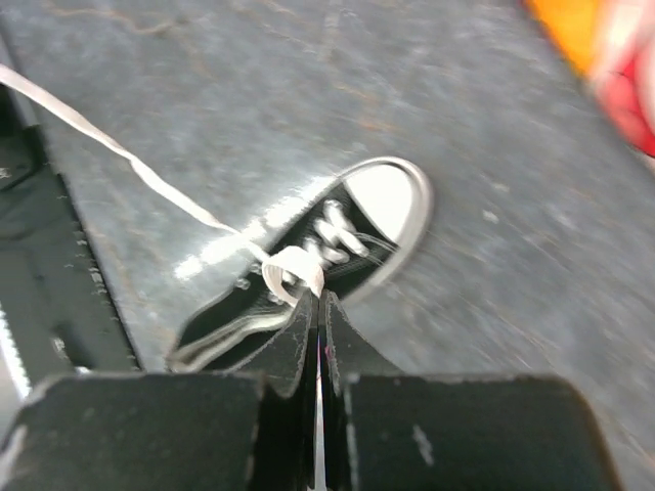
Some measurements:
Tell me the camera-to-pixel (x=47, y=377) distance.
0.399 m
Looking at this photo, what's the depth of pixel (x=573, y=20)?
0.317 m
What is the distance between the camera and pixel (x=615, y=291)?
0.321 m
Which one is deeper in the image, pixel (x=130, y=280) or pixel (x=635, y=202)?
Pixel (x=130, y=280)
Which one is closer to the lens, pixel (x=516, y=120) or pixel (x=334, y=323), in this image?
Pixel (x=334, y=323)
